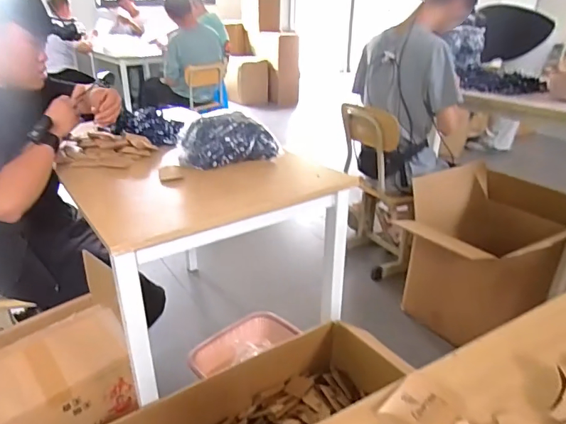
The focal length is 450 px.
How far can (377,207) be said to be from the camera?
2.202 m

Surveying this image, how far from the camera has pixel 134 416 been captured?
3.221 feet

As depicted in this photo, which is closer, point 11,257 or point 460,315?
point 11,257

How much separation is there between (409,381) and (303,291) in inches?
66.83

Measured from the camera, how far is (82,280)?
1234 millimetres

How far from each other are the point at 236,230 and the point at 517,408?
0.606 meters

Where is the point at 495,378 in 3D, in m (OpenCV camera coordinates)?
(0.234, 0.186, 0.518)

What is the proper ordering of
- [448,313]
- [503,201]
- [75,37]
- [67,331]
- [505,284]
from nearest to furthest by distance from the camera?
[67,331] < [75,37] < [505,284] < [448,313] < [503,201]

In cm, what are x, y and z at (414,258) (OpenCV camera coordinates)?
(48.2, 17.7, 172.2)

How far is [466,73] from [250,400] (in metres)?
1.758

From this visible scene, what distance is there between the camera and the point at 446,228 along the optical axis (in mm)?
1775

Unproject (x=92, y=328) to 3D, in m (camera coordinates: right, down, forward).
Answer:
(-0.448, 0.274, 0.992)

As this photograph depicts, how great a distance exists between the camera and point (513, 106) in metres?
1.727

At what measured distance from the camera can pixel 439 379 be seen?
51.6 centimetres

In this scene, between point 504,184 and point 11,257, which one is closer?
point 11,257

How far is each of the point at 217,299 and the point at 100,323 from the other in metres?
1.007

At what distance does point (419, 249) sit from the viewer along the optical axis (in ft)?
5.589

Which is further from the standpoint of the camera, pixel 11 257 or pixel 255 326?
pixel 255 326

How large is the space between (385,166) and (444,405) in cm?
141.8

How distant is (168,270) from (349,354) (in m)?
1.052

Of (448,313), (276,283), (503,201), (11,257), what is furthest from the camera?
(276,283)

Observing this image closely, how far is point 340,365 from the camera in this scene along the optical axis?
123.8 cm

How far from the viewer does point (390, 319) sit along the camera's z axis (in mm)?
1431
